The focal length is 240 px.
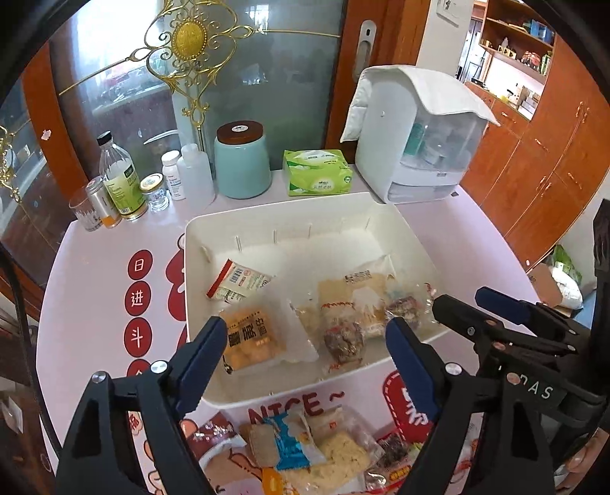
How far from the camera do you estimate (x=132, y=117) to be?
1.006 feet

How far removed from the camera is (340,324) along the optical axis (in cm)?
26.6

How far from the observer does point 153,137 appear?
1.194 feet

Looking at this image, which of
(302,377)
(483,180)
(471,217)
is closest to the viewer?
(302,377)

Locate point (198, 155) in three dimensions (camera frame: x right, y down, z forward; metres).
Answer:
(-0.183, -0.179, 0.352)

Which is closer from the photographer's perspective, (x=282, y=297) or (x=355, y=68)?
(x=282, y=297)

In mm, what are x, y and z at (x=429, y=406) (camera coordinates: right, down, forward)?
(43, 51, 60)

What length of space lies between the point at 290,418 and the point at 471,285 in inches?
15.70

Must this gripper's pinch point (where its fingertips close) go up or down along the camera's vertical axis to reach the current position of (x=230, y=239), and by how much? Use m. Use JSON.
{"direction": "up", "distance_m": 0.064}

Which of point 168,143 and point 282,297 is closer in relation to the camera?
point 282,297

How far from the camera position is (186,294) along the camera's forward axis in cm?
22.7

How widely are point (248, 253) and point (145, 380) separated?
0.312 meters

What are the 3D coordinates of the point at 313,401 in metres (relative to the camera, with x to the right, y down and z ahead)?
(0.013, 0.178, 0.252)

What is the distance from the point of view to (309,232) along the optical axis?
0.384 metres

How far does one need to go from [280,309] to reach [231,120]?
401mm

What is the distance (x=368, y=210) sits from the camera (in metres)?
0.385

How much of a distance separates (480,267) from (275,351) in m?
0.454

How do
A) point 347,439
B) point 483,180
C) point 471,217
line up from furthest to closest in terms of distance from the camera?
point 483,180
point 471,217
point 347,439

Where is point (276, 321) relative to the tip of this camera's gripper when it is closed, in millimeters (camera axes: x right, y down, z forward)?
(-28, 32, 112)

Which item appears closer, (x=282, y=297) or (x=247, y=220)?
(x=282, y=297)

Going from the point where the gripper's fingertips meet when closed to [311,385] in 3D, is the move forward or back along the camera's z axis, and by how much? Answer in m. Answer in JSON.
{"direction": "forward", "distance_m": 0.064}

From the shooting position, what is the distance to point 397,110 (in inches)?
12.54

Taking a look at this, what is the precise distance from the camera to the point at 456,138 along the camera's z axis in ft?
1.185

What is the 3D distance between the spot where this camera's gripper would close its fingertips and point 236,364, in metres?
0.153

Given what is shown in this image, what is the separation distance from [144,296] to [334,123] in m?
0.518

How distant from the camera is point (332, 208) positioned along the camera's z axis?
356mm

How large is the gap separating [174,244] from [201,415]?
0.284 metres
